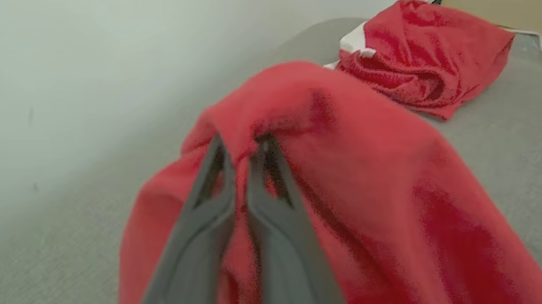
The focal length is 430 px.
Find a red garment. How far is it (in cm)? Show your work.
Position in the image: (441, 49)
Edge pixels: (363, 25), (490, 84)
Apparent size = √((490 − 363)² + (84 − 25)²) = 140 px
Physical size ≈ 14.1 cm
Depth = focal length × physical size ÷ apparent size = 430 × 14.1 ÷ 140 = 43.3 cm
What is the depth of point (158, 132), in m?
0.446
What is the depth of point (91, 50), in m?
0.495
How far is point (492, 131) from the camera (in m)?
0.395
